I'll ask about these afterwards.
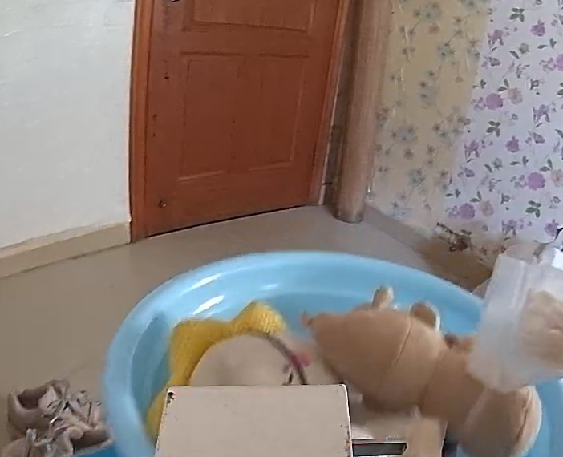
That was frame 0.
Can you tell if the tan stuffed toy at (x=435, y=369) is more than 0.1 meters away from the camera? Yes.
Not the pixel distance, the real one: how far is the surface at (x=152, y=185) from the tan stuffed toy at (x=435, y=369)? 1.58 meters.
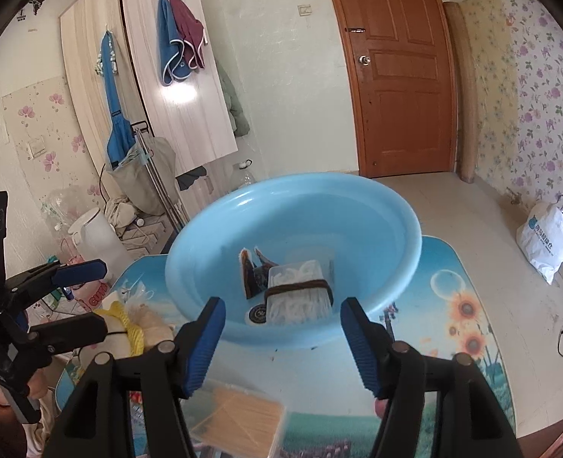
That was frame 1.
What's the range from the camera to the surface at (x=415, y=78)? 1.16 meters.
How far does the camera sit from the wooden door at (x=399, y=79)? 1.18 meters.
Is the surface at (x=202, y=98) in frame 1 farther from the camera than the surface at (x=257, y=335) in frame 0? Yes.
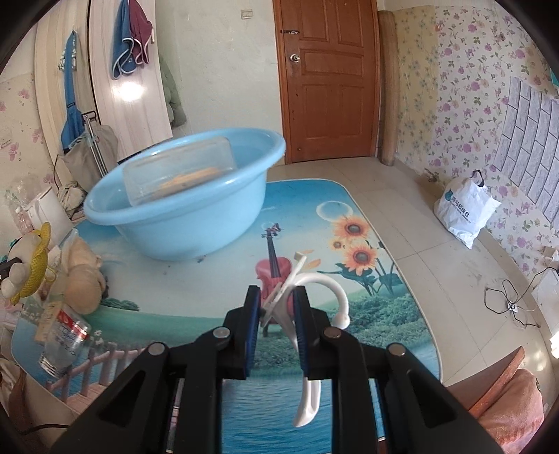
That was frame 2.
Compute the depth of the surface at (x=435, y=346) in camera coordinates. 0.12 meters.
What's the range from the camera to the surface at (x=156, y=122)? 0.82 meters.
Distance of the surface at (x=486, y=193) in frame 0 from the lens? 1.66 meters.
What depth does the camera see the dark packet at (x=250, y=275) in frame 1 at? 0.26 meters.
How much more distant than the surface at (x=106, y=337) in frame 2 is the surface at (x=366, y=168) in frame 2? 1.45 meters.
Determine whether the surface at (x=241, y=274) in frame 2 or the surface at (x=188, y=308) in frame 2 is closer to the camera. The surface at (x=188, y=308) in frame 2.
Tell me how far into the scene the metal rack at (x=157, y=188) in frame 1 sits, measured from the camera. 0.66 meters.
